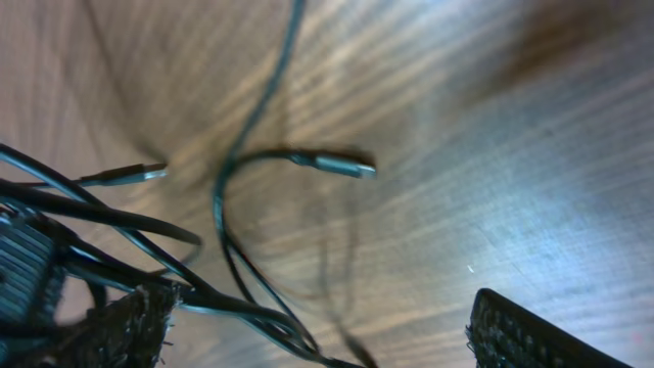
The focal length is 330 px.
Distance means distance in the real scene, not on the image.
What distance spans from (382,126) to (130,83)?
161mm

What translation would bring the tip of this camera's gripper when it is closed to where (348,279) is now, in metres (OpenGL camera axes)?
(0.016, -0.027, -0.115)

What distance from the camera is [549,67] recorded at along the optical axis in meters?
0.112

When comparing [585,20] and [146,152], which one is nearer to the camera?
[585,20]

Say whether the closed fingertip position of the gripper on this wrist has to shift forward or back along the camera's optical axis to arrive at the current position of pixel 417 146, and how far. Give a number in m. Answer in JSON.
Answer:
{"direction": "forward", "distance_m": 0.052}

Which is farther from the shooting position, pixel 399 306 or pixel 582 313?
pixel 399 306

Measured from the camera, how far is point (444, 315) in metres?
0.191

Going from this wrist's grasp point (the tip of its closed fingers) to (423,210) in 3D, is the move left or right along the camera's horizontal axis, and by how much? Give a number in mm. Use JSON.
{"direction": "right", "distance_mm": 49}

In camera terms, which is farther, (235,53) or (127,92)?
(127,92)

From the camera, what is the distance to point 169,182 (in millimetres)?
240

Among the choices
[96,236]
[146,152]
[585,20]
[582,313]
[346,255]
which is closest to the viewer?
[585,20]

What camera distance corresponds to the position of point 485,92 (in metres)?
0.124

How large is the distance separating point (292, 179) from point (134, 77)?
0.383ft

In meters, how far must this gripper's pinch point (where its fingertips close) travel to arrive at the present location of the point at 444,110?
0.089

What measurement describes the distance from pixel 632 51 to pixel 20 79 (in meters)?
0.366

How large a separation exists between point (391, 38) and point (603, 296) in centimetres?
14.5

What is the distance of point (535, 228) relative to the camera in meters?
0.143

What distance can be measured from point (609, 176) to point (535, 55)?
2.09 inches

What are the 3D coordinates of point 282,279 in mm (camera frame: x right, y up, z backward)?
(-30, -70, -240)

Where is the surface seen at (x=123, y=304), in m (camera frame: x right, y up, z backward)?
(-0.047, -0.028, -0.077)

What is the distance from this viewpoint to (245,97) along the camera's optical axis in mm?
173

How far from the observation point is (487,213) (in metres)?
0.148

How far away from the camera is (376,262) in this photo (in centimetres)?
19.2

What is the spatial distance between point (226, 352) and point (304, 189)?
10.16 inches

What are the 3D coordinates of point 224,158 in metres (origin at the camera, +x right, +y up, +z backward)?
(-0.061, 0.014, -0.203)

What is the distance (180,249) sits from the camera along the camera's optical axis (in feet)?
0.925

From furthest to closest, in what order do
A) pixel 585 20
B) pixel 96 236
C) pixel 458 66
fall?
pixel 96 236, pixel 458 66, pixel 585 20
